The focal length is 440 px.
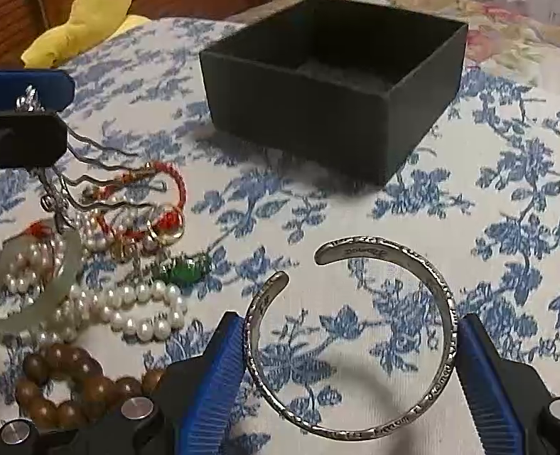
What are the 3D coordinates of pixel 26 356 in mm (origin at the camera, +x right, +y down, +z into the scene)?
(-116, 57, 167)

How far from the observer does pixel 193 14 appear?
1.123 m

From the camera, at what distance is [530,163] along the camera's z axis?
22.9 cm

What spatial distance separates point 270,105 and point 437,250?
0.392ft

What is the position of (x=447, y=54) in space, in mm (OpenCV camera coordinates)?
(98, -105, 235)

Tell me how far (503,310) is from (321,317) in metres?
0.078

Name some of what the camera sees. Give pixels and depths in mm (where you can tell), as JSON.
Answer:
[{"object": "silver cuff", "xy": [354, 340], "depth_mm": 169}, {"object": "yellow plush", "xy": [98, 9], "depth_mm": 605}, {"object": "open black box", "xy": [336, 87], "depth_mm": 199}, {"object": "red cord bracelet", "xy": [155, 197]}, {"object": "small green stone", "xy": [187, 270], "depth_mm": 198}, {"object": "jade bangle", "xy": [30, 286]}]

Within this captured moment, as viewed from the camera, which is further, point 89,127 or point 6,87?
point 89,127

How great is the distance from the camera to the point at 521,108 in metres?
0.271

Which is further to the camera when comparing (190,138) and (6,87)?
(190,138)

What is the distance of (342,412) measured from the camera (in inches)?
5.85

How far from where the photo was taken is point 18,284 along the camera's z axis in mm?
205

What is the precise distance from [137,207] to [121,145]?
0.074 m

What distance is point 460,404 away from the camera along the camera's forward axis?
0.142 metres

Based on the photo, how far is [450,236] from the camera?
200 mm

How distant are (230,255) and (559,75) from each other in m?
0.995

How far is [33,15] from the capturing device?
76.5 centimetres
